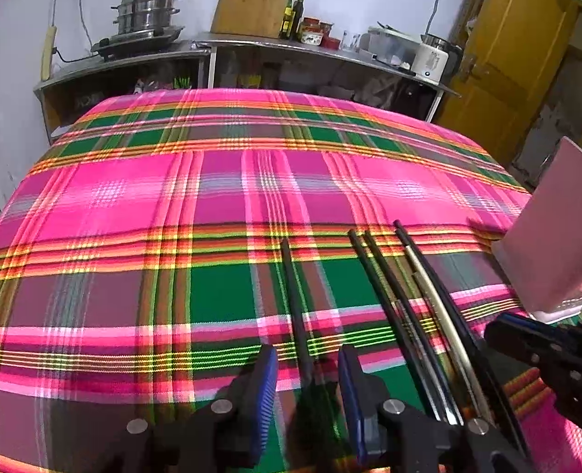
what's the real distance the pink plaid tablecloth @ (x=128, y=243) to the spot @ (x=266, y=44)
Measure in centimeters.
99.6 cm
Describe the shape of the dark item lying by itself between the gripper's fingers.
It is long, thin and straight, like a stick.
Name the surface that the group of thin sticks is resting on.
a table covered with a plaid cloth
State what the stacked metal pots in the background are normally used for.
cooking food
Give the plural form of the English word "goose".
geese
